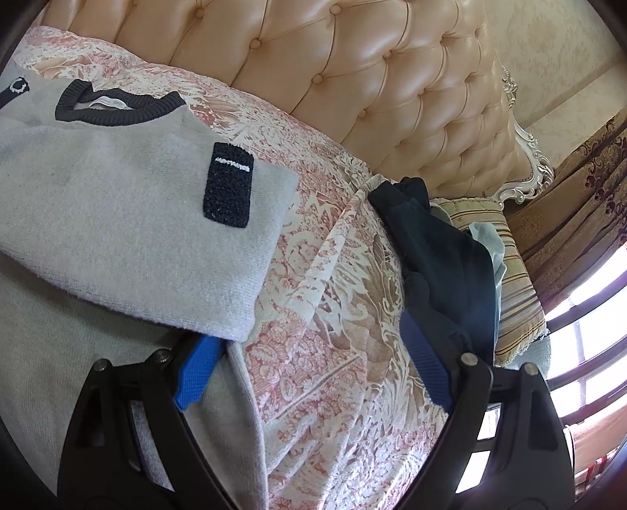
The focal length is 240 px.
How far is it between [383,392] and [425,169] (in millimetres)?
625

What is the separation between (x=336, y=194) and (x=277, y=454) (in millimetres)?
266

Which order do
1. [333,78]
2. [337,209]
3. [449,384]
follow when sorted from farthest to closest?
1. [333,78]
2. [337,209]
3. [449,384]

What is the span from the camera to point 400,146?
537 mm

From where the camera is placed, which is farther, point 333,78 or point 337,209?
point 333,78

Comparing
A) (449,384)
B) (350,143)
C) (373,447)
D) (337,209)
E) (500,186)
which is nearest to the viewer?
(449,384)

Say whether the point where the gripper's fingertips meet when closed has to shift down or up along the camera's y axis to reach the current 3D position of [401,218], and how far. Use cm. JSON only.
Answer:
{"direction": "up", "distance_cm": 7.7}

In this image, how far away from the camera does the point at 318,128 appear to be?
46.1 cm

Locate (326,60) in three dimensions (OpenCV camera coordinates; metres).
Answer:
(0.018, -0.335, 0.334)

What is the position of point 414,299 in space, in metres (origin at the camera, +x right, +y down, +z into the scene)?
(0.114, 0.059, 0.262)

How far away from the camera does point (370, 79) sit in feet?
1.248

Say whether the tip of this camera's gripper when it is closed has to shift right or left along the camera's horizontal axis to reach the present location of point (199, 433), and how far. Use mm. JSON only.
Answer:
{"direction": "left", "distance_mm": 51}

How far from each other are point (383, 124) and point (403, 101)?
74 mm

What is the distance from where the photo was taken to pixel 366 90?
1.314ft

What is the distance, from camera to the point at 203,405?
3.16 inches

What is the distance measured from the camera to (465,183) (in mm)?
688

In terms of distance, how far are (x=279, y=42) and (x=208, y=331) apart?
427mm

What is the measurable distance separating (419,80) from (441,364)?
53.7 cm

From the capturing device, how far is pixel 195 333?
8.3 centimetres

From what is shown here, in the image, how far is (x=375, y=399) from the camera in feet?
0.509

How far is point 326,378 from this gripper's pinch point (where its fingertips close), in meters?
0.050

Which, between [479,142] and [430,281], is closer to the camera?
[430,281]

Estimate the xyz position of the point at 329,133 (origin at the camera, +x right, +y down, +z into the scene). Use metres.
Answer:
(0.028, -0.246, 0.478)

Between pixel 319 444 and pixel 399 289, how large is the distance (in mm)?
200

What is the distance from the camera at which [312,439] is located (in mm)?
106

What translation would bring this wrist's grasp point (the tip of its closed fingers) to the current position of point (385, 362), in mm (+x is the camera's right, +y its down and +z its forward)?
(59, 64, 56)

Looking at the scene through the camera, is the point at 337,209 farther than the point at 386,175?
No
